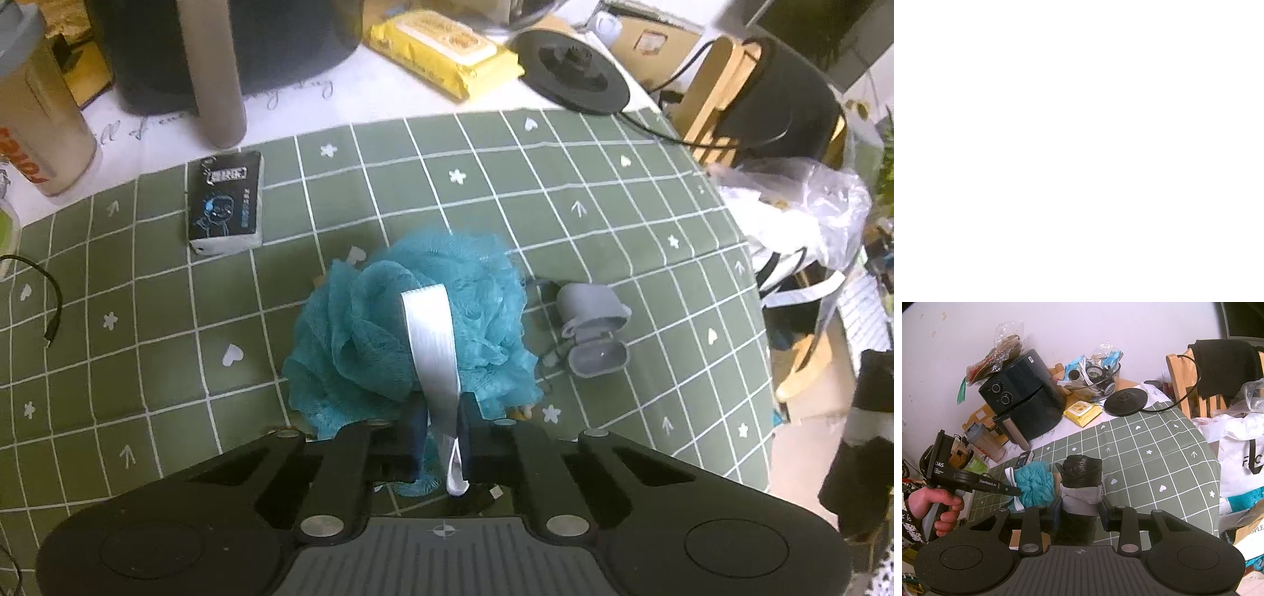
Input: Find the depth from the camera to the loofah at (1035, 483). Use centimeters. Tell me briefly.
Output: 34.5 cm.
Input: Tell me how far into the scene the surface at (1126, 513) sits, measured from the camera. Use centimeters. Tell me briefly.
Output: Its depth is about 9.1 cm.
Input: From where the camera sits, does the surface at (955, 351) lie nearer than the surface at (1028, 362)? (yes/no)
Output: No.
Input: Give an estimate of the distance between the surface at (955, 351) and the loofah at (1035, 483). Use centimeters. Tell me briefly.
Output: approx 98.8 cm
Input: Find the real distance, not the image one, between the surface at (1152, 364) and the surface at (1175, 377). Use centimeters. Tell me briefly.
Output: Approximately 45.8 cm.
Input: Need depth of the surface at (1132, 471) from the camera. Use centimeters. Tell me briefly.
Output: I'd estimate 36.6 cm.
